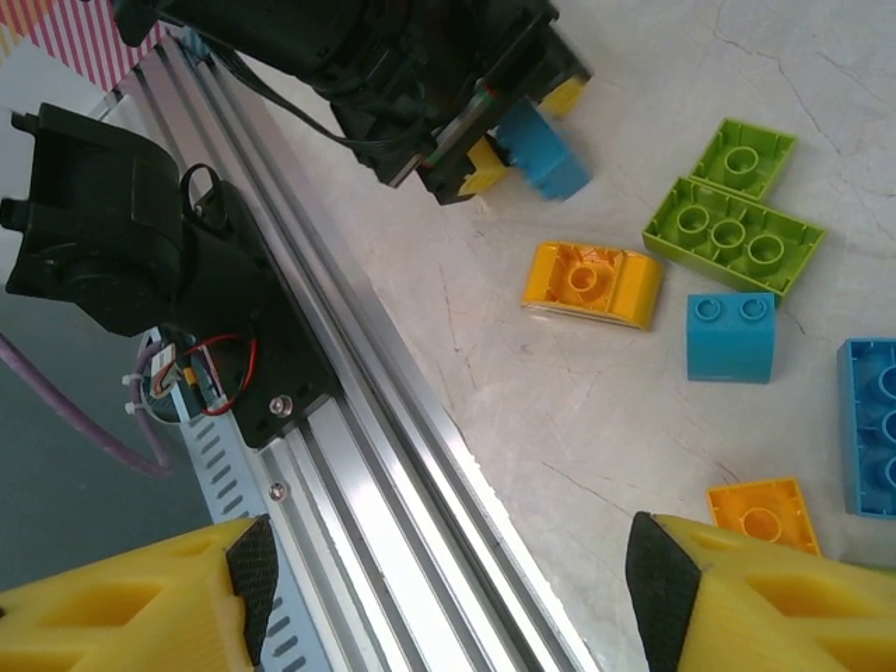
Assuming grippers parked at each side edge of the image and the closer one picks things up, will the right gripper pick up the green lego at column 725, row 237?
A. no
B. yes
B
If something struck the green lego at column 725, row 237 on its right as seen in the photo, would the green lego at column 725, row 237 move toward the middle or the edge of the frame?
A. the middle
B. the edge
A
